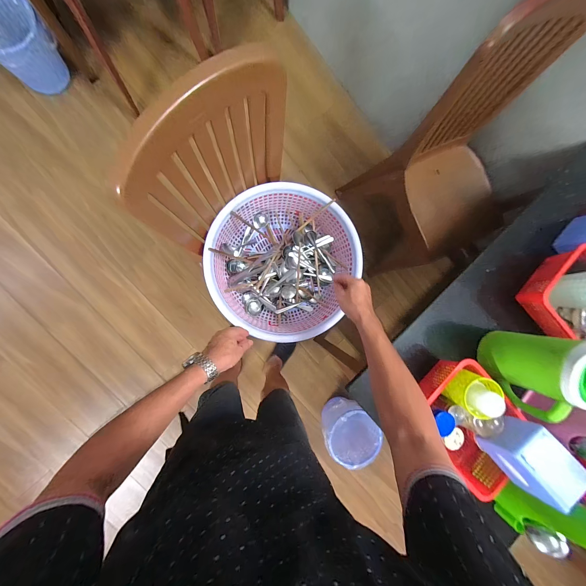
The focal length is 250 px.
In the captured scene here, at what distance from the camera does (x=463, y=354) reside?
0.658m

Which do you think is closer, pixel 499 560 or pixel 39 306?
pixel 499 560

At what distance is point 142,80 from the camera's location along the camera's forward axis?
1.205 metres

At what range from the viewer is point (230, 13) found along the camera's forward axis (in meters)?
1.109

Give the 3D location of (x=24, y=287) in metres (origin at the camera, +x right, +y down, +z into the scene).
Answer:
(-1.156, -0.022, 1.068)

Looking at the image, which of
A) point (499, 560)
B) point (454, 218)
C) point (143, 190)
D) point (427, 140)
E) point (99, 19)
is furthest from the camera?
point (99, 19)

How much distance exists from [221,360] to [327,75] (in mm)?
1428

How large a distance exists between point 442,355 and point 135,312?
1197 millimetres

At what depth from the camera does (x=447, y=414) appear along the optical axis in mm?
551

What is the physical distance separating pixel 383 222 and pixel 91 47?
143.2 cm

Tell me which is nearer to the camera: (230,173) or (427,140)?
(230,173)

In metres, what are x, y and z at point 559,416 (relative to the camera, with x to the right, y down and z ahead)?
(0.555, 0.256, 0.515)

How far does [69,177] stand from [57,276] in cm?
45.3

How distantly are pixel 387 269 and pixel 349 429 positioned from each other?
78.9 centimetres

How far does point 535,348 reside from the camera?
1.728ft

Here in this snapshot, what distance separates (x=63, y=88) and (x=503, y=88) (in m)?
1.651

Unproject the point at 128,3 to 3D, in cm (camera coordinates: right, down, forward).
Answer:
(-69.6, -122.8, 104.9)

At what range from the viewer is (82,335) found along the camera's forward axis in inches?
43.08

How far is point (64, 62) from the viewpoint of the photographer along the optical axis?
39.83 inches

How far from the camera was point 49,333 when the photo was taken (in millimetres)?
1074

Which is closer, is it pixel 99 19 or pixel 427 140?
pixel 427 140

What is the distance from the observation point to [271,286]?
2.551 ft

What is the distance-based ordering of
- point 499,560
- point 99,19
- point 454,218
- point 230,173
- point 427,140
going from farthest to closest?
point 99,19 → point 454,218 → point 427,140 → point 230,173 → point 499,560
